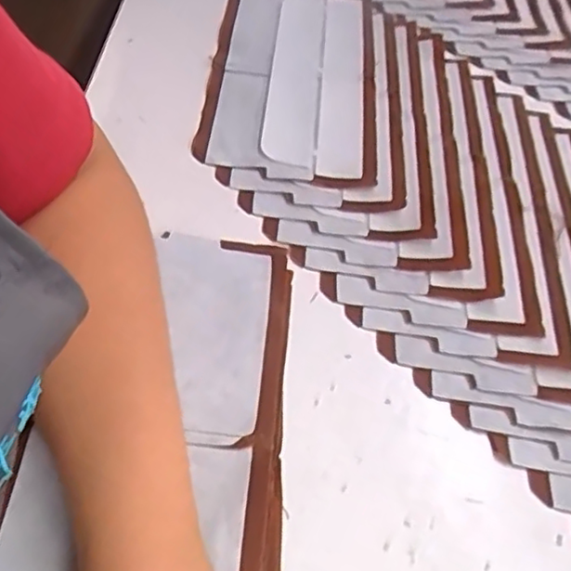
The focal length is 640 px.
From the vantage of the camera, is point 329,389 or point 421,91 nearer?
point 329,389

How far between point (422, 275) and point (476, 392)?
77 millimetres

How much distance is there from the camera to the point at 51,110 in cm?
28.5

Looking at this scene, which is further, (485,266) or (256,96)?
(256,96)

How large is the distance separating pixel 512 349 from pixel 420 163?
0.144m

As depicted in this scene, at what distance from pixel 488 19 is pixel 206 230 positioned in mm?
345

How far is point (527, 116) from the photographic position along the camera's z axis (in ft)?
1.631

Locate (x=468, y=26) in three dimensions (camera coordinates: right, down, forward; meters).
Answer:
(0.160, -0.228, 0.570)

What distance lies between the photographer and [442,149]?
45.5cm

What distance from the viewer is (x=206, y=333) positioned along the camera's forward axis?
0.342 m

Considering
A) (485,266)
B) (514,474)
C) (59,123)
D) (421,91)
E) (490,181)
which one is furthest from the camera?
(421,91)

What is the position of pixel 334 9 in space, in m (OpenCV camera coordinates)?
(0.044, -0.250, 0.578)

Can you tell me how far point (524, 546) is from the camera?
0.312 meters

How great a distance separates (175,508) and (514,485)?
17.2cm

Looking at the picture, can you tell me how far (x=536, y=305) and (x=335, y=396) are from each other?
0.430 ft

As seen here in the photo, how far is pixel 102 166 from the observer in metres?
0.330

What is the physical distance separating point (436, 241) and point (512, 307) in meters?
0.058

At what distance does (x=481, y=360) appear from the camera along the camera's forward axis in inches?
14.36

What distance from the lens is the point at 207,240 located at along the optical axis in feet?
1.282

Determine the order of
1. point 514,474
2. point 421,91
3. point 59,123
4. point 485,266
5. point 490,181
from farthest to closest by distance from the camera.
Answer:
point 421,91
point 490,181
point 485,266
point 514,474
point 59,123

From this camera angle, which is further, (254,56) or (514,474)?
(254,56)

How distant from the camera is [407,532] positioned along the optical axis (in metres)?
0.307

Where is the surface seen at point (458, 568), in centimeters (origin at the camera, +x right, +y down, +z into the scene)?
(7.7, 12.8, 30.1)
